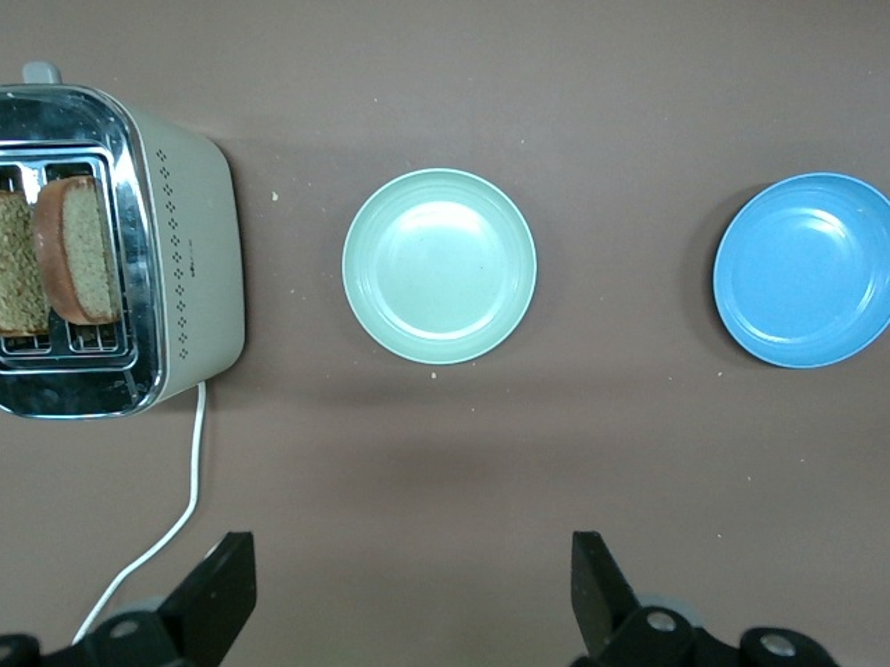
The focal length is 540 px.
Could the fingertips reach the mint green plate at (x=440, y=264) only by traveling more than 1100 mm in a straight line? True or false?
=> False
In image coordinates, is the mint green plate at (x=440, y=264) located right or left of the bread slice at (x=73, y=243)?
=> Right
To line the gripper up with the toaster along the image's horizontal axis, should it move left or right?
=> Left
